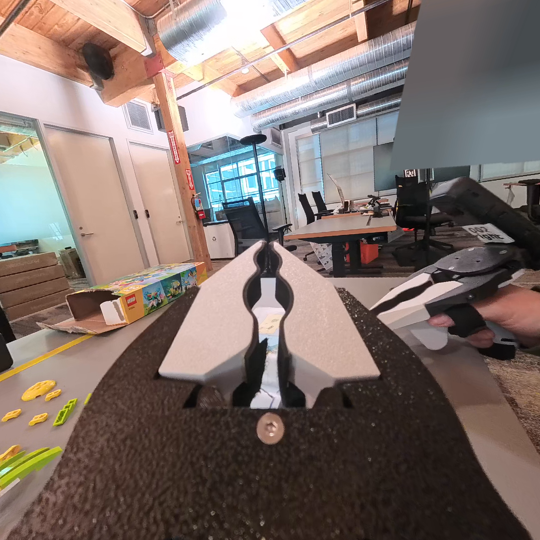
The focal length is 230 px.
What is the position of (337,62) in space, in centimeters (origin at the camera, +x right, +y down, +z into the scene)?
(107.7, -332.6, 371.2)

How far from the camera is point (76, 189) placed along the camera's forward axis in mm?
3425

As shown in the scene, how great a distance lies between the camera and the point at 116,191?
12.888 feet

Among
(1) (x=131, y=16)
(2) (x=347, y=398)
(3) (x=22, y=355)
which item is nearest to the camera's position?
(2) (x=347, y=398)

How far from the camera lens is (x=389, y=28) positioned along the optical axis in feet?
12.559

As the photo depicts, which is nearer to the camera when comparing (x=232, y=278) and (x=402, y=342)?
(x=402, y=342)

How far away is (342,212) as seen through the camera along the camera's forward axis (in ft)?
9.591

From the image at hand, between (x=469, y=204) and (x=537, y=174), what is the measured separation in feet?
23.393

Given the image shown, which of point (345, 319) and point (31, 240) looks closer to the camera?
point (345, 319)

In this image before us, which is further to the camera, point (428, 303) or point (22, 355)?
point (22, 355)

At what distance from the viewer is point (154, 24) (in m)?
2.964

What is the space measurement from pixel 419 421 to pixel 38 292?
429.2cm

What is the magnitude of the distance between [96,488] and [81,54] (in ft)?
17.488

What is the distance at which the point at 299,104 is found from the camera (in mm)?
4767

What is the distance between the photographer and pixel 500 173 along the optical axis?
15.594 feet

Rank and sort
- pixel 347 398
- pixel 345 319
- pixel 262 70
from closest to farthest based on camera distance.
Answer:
pixel 347 398
pixel 345 319
pixel 262 70

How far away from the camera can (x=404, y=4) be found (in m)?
3.406

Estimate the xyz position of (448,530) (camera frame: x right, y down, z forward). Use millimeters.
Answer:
(29, 42, 38)

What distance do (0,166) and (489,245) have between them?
4.516 metres

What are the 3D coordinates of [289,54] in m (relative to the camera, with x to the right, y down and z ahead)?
(0.343, -3.749, 4.018)

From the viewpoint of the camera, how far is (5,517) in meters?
0.162

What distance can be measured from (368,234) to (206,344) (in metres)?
1.653

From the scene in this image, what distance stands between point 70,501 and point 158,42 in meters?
4.487
